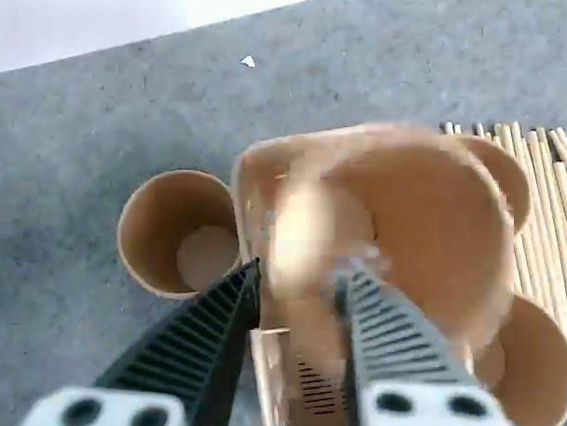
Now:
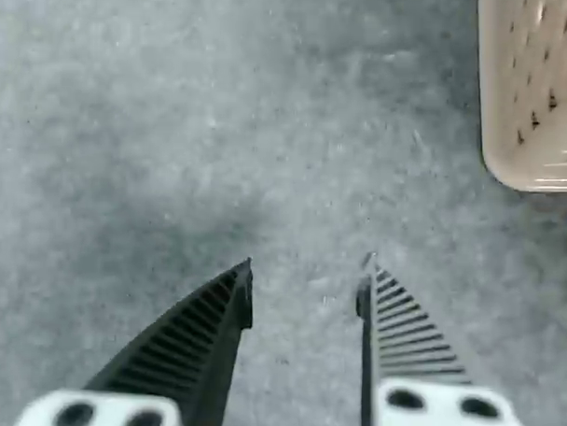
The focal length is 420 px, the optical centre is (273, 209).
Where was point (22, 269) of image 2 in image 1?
out of view
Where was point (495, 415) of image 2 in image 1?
on the gripper
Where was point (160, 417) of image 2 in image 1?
on the gripper
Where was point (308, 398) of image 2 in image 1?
out of view
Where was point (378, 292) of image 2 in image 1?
on the gripper
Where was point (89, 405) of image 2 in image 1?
on the gripper
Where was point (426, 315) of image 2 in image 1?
on the gripper
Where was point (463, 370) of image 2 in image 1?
on the gripper
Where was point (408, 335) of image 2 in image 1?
on the gripper
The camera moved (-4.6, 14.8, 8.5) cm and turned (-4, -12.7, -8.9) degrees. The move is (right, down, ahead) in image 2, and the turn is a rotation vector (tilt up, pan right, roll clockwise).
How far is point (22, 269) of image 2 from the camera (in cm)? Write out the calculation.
In image 1: out of view, so can't triangulate
Depth ≈ 23.6 cm
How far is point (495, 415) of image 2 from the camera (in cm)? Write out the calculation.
In image 1: it moves with the camera, so can't triangulate
Depth ≈ 7.3 cm
